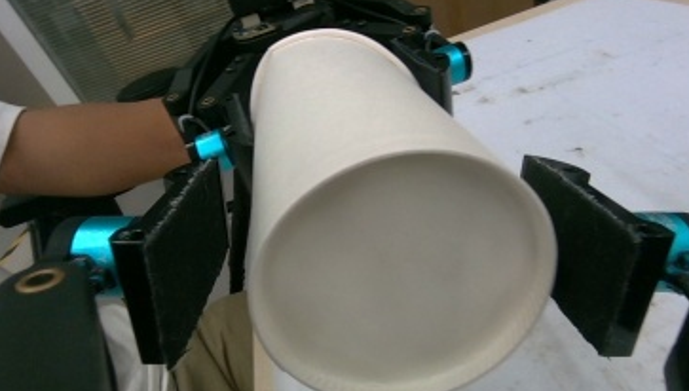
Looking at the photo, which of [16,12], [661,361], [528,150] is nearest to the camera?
[661,361]

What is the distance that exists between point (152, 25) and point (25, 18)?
1.528ft

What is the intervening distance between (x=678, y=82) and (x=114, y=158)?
0.49 meters

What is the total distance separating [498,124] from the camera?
38.2 centimetres

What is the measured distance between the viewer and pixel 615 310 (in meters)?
0.07

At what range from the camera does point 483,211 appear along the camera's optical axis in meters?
0.07

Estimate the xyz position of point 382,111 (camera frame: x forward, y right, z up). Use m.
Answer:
(0.075, 0.007, 0.015)

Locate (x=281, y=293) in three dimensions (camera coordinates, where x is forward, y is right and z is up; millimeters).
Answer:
(79, -12, -19)

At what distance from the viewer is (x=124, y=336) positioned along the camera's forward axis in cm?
35.5

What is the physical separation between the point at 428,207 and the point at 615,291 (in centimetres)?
3.6

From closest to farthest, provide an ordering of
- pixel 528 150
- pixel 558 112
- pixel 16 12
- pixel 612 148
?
pixel 612 148
pixel 528 150
pixel 558 112
pixel 16 12

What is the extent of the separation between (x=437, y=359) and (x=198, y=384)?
1.012 ft

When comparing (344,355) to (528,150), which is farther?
(528,150)

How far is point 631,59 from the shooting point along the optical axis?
0.40 metres

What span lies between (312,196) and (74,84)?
2110 millimetres

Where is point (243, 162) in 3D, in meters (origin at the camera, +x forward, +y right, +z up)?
(0.132, -0.032, 0.011)

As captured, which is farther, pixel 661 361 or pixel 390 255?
pixel 661 361

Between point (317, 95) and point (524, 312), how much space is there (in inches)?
2.40

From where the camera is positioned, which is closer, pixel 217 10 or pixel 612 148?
pixel 612 148

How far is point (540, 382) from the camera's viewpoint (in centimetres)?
19.4

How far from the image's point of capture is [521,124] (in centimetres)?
37.1

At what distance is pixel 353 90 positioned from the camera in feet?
0.28

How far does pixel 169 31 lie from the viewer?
5.700 feet
